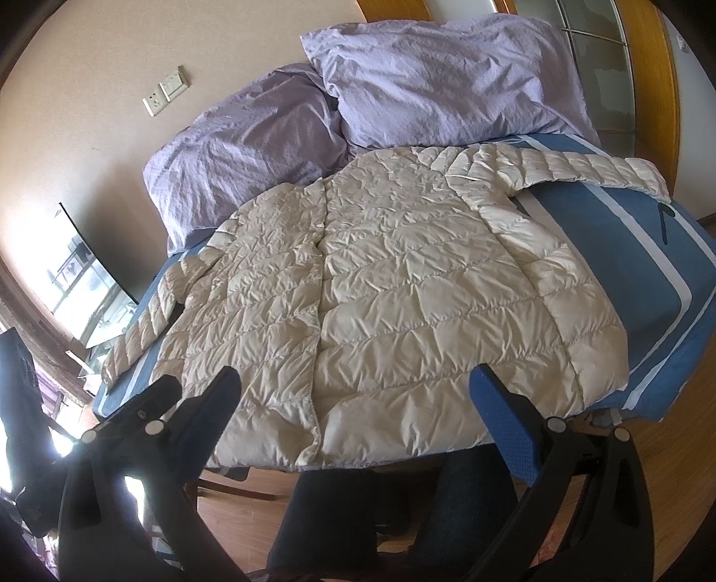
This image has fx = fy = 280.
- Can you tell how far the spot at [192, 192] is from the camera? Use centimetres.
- Its depth is about 63.8 centimetres.
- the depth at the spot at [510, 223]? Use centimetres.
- 27.7 centimetres, roughly.
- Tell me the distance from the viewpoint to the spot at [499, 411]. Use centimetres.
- Estimated at 8.1 centimetres.
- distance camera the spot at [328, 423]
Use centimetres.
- Close to 20.9 centimetres.
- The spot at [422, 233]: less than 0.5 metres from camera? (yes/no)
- Yes
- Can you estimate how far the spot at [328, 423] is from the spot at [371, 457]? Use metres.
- approx 0.046 metres
